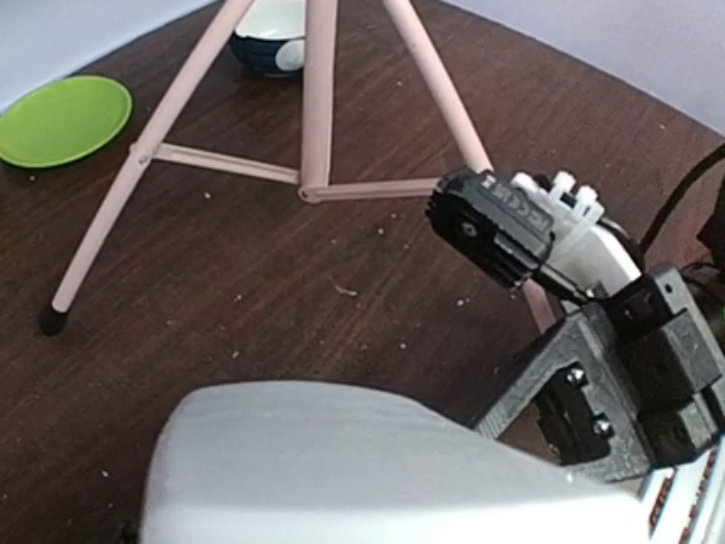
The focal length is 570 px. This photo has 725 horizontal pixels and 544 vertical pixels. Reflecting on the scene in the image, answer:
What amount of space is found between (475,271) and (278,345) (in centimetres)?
16.9

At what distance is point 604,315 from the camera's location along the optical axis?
19.8 centimetres

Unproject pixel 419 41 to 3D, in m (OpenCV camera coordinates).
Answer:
(0.033, -0.125, 0.293)

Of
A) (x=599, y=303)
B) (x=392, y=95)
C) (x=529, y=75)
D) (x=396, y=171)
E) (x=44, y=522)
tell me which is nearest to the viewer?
(x=599, y=303)

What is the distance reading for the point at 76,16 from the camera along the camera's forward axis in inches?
22.63

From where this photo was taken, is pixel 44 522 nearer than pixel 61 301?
Yes

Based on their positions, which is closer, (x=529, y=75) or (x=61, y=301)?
(x=61, y=301)

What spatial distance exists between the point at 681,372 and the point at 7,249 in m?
0.477

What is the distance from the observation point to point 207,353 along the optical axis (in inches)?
14.98

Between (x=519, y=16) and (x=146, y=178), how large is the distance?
61.1cm

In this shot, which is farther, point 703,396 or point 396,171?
point 396,171

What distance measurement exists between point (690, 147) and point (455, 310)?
41.8 centimetres

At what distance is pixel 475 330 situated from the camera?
416mm

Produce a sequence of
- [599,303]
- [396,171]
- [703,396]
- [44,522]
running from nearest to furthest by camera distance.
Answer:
1. [703,396]
2. [599,303]
3. [44,522]
4. [396,171]

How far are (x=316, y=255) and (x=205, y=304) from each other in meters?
0.096

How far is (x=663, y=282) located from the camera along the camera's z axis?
17.6 cm

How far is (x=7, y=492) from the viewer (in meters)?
0.295

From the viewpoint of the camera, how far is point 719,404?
0.163 meters

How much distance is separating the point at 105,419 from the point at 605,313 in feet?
1.001

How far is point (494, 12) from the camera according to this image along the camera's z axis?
2.650 feet

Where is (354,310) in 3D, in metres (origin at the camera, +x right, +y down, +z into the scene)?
(-0.006, 0.028, 0.416)

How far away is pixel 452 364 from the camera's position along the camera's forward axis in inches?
15.60

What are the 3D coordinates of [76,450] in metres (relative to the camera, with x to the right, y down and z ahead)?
(-0.182, 0.117, 0.322)
